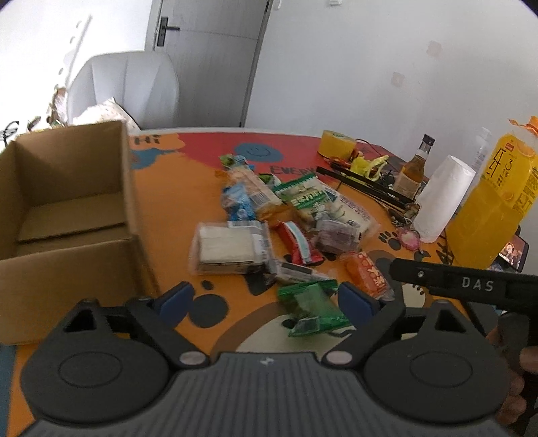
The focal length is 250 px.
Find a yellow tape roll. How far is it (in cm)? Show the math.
Pixel: (337, 145)
Endpoints: (320, 141), (352, 151)
Apparent size = sqrt((352 - 320)**2 + (151 - 141)**2) = 34 px
Real size ~ 7.4 cm
Distance = focal length * real size / apparent size = 250 * 7.4 / 34 = 54.4 cm
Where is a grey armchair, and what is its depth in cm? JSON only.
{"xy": [143, 82], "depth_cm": 81.1}
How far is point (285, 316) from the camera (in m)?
0.216
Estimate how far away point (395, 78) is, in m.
0.732
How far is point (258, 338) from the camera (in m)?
0.194
